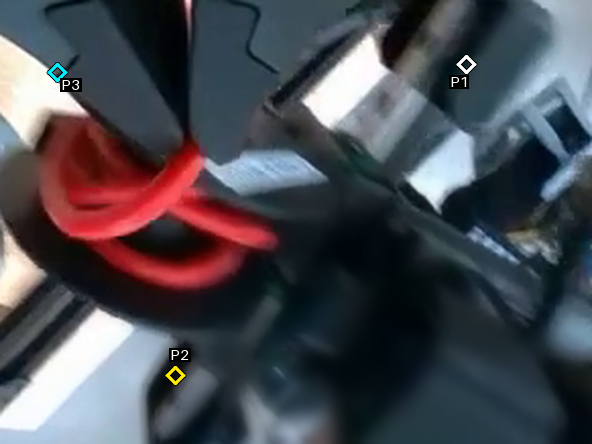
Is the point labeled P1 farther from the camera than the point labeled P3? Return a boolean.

true

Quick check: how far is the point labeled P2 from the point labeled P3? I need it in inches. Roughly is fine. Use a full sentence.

The distance separating the point labeled P2 and the point labeled P3 is roughly 7 inches.

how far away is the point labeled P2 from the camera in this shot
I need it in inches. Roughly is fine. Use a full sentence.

Measured from the camera, the point labeled P2 is 9 inches away.

